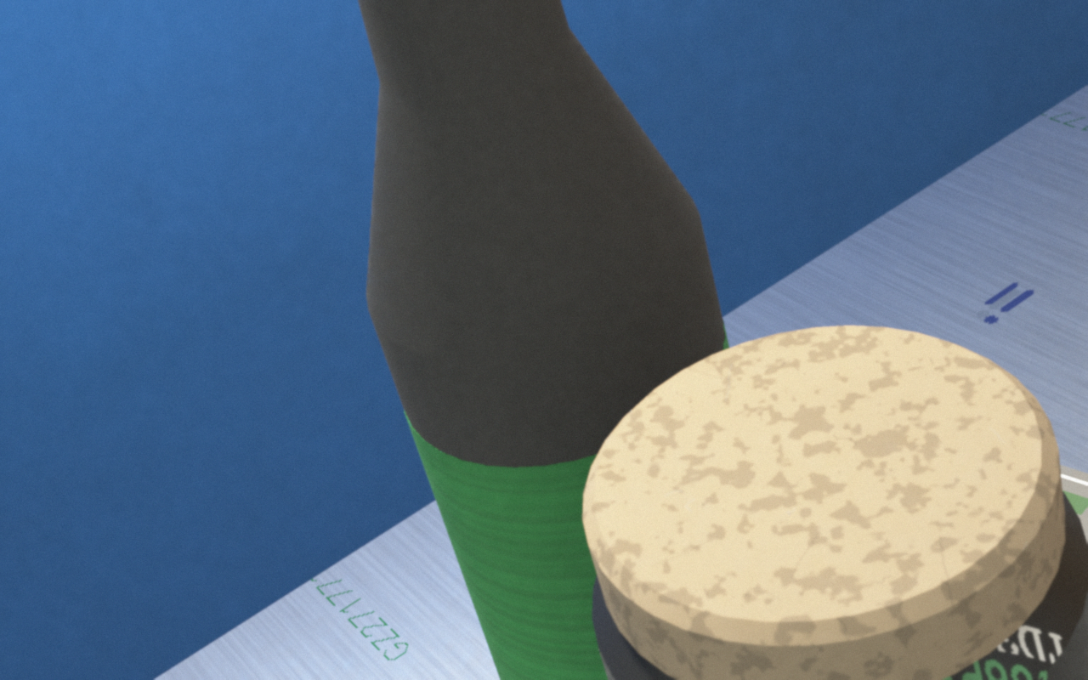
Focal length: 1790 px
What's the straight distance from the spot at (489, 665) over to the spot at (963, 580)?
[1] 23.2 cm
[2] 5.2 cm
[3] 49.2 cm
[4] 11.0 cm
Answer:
[1] 23.2 cm
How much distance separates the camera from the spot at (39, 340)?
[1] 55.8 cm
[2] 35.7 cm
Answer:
[1] 55.8 cm
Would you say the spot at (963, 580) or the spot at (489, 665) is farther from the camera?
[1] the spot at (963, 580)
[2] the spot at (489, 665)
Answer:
[2] the spot at (489, 665)
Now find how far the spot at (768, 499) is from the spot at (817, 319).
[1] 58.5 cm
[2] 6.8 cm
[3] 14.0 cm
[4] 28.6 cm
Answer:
[4] 28.6 cm
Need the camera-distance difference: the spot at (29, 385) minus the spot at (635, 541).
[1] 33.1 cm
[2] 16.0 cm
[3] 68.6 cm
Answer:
[1] 33.1 cm
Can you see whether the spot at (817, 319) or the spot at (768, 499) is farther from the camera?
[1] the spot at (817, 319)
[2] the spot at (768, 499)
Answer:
[1] the spot at (817, 319)
